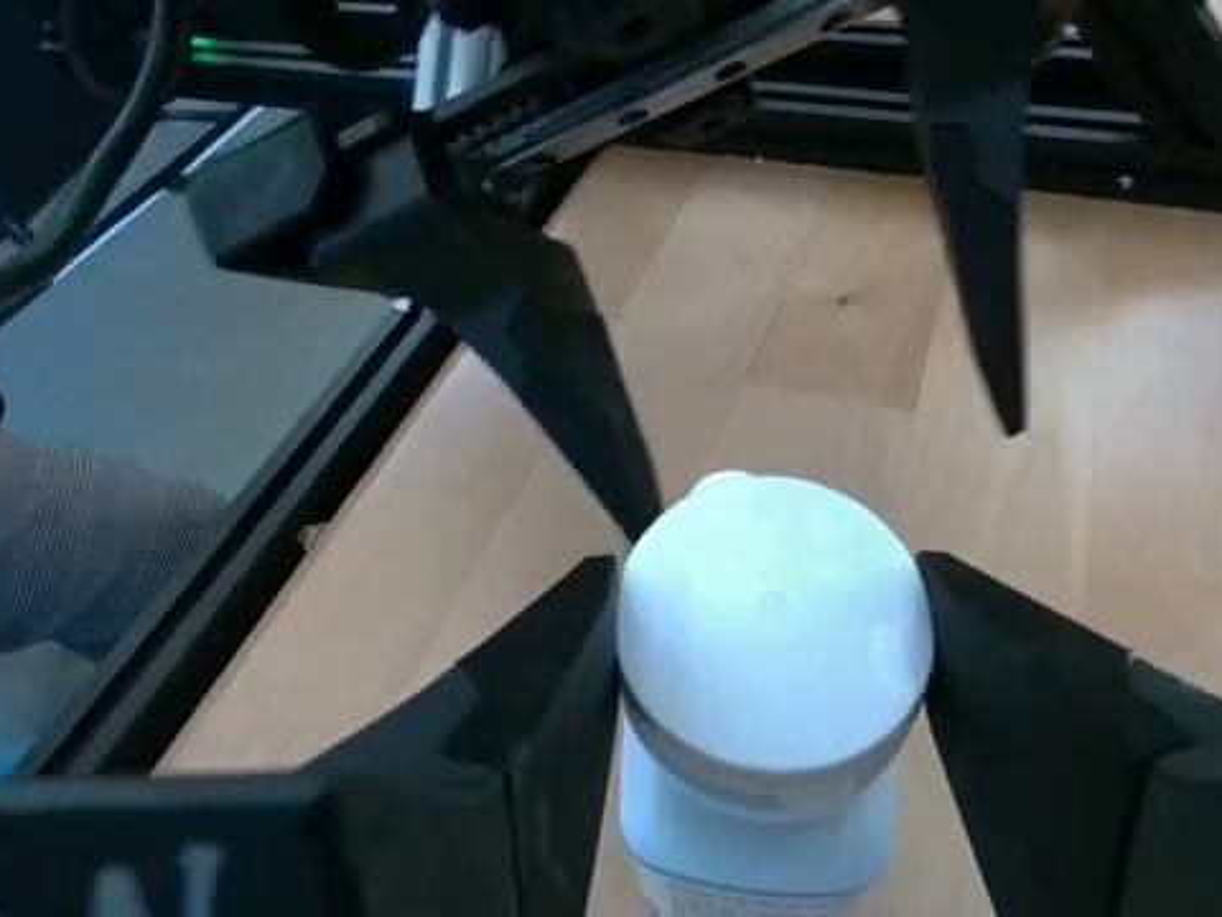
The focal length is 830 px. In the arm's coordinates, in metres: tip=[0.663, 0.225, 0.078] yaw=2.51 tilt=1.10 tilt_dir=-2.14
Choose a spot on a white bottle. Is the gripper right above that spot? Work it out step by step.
White bottle: at (775, 615)
Going straight down, the gripper lands at: (780, 597)
Offset right in the picture ~ 0.000 m
Offset up in the picture ~ -0.006 m
Picture right, in the arm's axes = (cos(yaw), sin(yaw)) = (cos(2.51), sin(2.51)) = (-0.807, 0.590)
Picture up, in the arm's axes = (-sin(yaw), cos(yaw)) = (-0.590, -0.807)
Move = offset right * picture right + offset up * picture up = 0.000 * (-0.807, 0.590) + (-0.006) * (-0.590, -0.807) = (0.004, 0.005) m
Goal = tip + move = (0.663, 0.225) + (0.004, 0.005) = (0.667, 0.230) m
Length of the move = sqrt(0.004**2 + 0.005**2) = 0.006 m
Lined up (within 0.02 m)? 0.006 < 0.02, so yes
